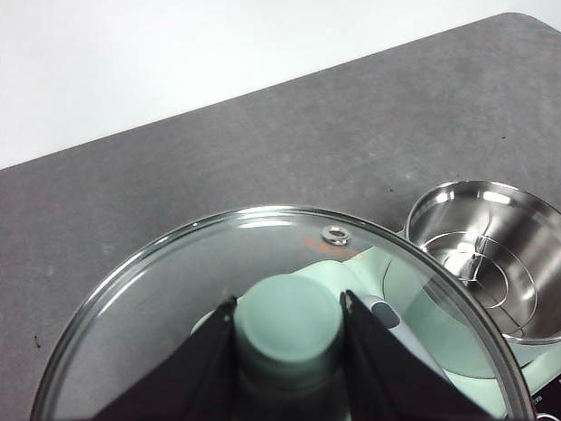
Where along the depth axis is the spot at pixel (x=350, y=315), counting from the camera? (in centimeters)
I'd say 11.1 cm.
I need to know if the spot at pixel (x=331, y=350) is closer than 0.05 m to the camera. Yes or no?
No
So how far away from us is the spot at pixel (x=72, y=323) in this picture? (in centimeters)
About 16.1 cm.
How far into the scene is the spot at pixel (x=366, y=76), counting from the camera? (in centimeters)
The spot at pixel (x=366, y=76) sits about 73.0 cm away.
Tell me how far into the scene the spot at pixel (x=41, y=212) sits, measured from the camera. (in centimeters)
Around 53.2 cm.
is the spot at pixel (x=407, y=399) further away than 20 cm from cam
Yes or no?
No
